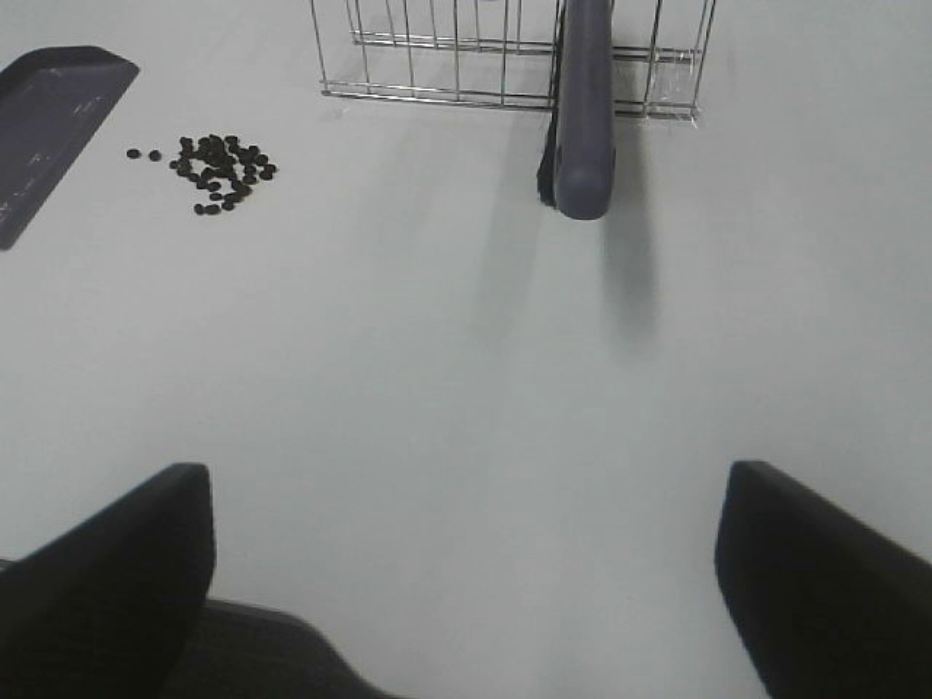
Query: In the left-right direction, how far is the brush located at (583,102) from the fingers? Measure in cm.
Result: 6.1 cm right.
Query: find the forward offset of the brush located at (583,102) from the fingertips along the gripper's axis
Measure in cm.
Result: 26.0 cm.
